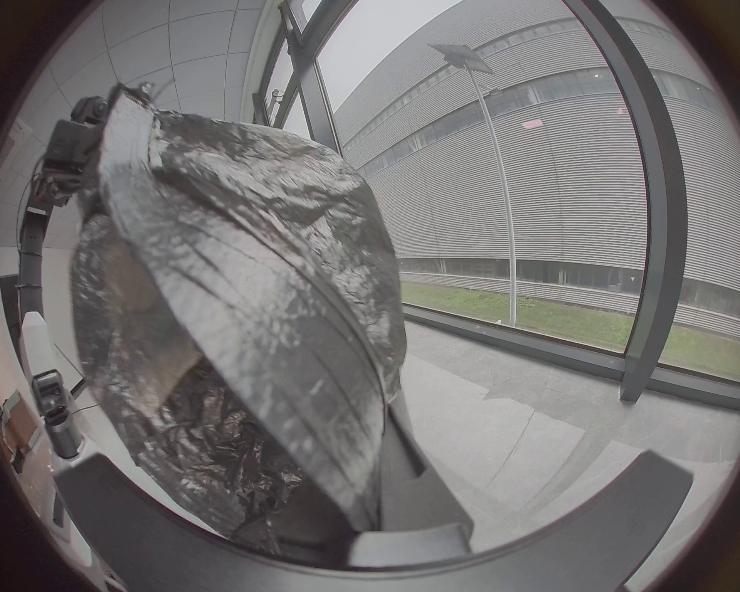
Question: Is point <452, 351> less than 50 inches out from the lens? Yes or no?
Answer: yes

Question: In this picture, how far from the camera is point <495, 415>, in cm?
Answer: 47.2 centimeters

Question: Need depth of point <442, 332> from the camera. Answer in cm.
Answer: 96.7 centimeters

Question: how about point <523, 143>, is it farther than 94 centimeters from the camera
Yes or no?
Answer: no

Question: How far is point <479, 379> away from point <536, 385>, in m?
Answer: 0.200 meters

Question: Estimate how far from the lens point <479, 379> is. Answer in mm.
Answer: 621 millimeters

